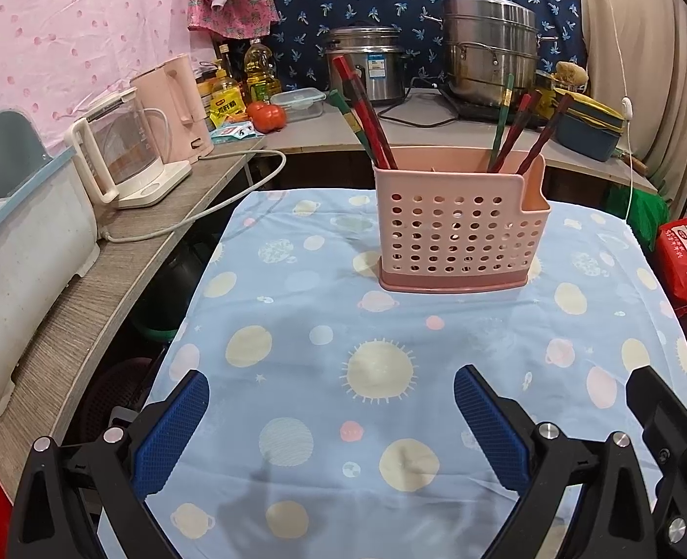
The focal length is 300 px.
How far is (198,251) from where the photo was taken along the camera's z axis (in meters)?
0.62

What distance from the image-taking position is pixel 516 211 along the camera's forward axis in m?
0.25

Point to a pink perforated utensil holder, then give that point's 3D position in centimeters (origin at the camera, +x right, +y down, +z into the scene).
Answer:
(458, 227), at (11.0, -4.9, 27.0)

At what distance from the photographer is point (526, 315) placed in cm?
29.0

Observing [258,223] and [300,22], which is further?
[300,22]

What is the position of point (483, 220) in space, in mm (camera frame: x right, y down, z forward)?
(133, -56, 260)

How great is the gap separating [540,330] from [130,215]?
648 mm

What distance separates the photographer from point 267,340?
0.31m

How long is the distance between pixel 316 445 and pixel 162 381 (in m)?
0.20

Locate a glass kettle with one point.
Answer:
(123, 158)

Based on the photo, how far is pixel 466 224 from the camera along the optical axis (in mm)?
266

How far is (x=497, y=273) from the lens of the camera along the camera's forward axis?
309mm

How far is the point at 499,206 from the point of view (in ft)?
0.81

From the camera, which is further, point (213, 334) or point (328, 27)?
point (328, 27)

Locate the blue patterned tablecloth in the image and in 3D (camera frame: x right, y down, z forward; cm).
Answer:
(377,403), at (3.1, 10.9, 24.8)

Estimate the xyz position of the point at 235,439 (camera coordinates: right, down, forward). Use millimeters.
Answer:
(-96, 145, 232)

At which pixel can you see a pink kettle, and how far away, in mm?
[177,109], 471 mm

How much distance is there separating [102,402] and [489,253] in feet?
2.48

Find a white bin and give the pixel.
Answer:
[5,285]

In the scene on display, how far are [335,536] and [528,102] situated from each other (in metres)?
0.42

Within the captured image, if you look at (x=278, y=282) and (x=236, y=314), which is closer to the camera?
(x=236, y=314)

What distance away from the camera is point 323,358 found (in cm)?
28.7
